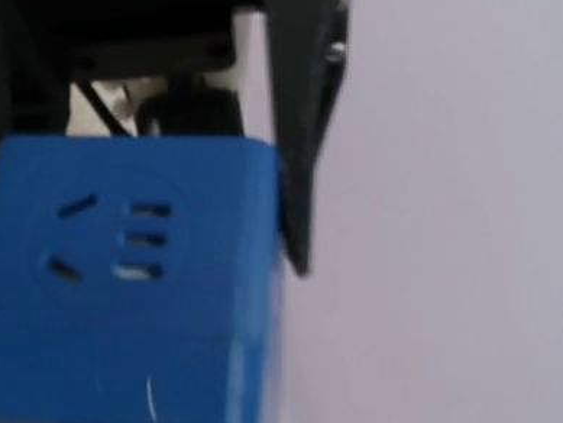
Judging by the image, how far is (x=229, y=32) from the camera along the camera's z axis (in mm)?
185

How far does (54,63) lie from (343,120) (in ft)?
1.83

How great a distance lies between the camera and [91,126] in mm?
569

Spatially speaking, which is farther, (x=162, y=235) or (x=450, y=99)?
(x=450, y=99)

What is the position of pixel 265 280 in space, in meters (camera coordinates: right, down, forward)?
(-0.003, 0.012, 0.124)

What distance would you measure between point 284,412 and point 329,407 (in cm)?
4.8

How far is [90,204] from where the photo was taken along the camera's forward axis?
0.13m

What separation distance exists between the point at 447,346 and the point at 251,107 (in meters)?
0.31

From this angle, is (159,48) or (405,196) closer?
(159,48)

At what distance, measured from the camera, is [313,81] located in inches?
5.88

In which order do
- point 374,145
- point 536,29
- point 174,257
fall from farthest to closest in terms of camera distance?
point 374,145 > point 536,29 > point 174,257

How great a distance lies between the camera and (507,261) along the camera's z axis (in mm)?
671

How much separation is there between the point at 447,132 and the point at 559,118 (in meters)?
0.10

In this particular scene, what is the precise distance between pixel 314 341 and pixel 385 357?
7.3cm

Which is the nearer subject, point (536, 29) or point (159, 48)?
point (159, 48)

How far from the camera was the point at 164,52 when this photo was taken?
0.19 metres

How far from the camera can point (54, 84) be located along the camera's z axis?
0.592 feet

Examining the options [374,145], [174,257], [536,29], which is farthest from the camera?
[374,145]

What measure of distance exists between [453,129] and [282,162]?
1.857ft

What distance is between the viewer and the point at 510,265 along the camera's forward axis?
26.42 inches

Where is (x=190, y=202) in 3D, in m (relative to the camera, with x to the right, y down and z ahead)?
(-0.016, -0.002, 0.130)

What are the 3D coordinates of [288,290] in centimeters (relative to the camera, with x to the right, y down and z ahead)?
(0.7, 8.0, 74.6)

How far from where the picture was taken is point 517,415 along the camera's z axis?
2.198 ft
